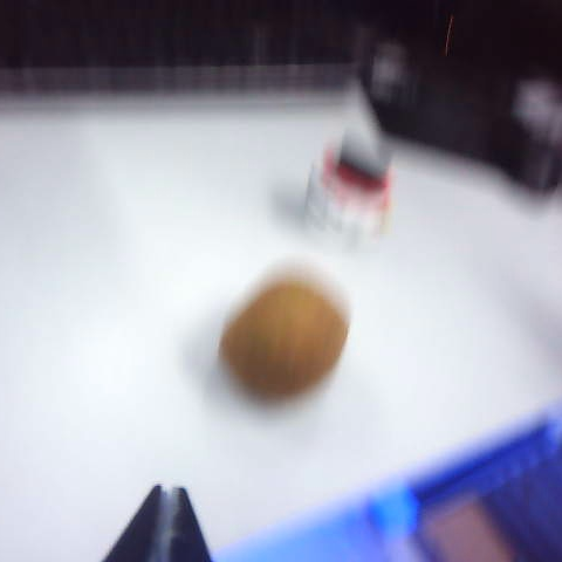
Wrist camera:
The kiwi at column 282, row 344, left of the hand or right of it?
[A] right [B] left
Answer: A
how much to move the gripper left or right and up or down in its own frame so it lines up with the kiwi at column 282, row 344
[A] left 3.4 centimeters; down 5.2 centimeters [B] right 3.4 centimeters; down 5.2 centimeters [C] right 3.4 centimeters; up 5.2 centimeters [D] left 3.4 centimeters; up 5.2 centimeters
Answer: B
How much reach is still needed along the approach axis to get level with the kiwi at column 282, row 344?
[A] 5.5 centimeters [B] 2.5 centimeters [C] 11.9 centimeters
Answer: C
